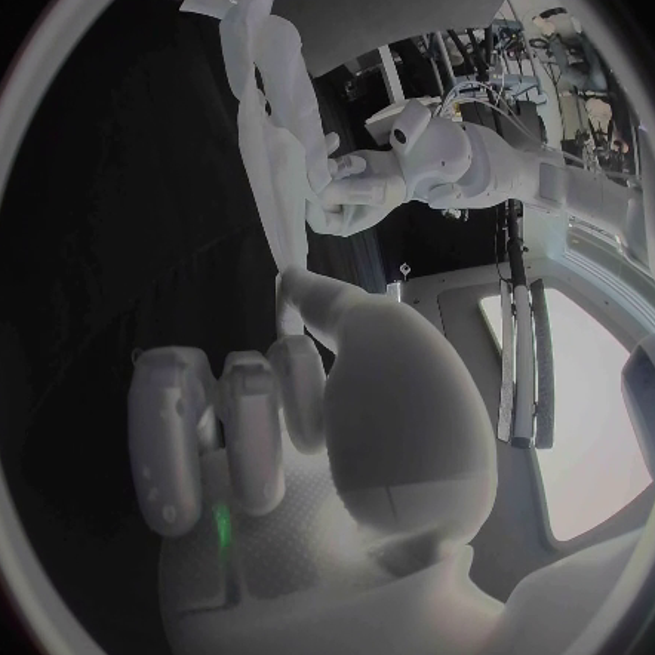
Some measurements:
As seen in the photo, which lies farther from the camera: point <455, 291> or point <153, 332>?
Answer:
Point <455, 291>
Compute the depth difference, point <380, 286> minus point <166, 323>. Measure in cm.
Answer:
204.2 cm
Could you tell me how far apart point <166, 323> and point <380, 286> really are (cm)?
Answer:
231.7 cm
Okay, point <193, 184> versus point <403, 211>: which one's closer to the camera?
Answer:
Point <193, 184>
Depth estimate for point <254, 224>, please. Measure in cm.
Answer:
64.6 cm
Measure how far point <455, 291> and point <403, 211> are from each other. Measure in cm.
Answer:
108.3 cm
